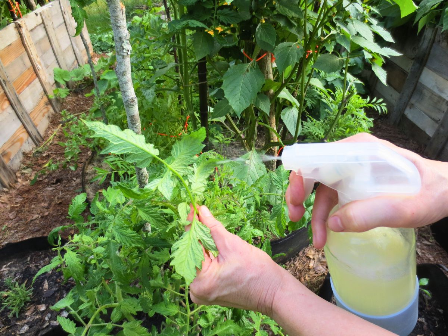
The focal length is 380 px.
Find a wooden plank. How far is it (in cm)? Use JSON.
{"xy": [413, 75], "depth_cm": 242.9}
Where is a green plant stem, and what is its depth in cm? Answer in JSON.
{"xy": [186, 72], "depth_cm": 146.4}
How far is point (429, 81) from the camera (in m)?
2.318
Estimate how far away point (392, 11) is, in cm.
240.2
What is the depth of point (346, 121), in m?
1.846
